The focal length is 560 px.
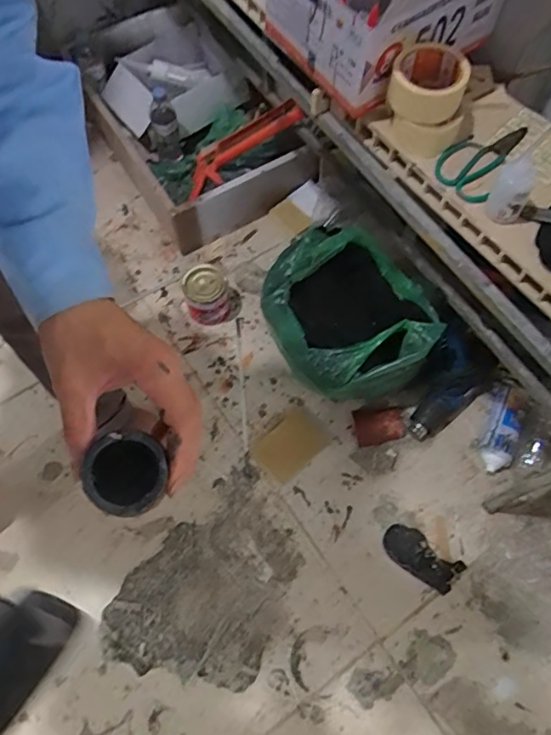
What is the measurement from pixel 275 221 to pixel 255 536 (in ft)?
2.375

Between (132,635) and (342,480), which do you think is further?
(342,480)

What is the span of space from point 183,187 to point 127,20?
1.461 feet

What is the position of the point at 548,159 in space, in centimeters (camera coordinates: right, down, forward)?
(38.6, -29.3, 78.4)

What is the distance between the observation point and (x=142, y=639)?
99.1 centimetres

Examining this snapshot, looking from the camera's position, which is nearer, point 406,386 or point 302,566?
point 302,566

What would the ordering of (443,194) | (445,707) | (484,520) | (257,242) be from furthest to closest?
(257,242) > (484,520) > (445,707) > (443,194)

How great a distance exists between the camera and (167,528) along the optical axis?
3.521ft

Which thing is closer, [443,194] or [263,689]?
[443,194]

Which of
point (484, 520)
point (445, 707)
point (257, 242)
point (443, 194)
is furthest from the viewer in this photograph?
point (257, 242)

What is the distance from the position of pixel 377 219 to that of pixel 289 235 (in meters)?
0.245

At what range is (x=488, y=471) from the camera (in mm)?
1111

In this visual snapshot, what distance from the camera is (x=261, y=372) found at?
1.203 m

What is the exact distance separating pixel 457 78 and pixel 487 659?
3.122 ft

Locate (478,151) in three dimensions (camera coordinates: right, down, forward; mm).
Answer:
(291, -309, 797)

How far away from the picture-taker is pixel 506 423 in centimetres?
115.2

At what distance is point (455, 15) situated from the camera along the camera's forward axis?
0.751 metres

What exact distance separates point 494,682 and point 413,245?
2.627 feet

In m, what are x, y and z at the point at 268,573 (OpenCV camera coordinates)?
(-0.014, 0.389, 1.047)

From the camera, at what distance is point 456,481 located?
1.115 metres

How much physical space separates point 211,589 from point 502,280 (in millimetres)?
734

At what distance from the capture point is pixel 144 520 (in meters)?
1.083

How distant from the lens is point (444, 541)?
1067 mm
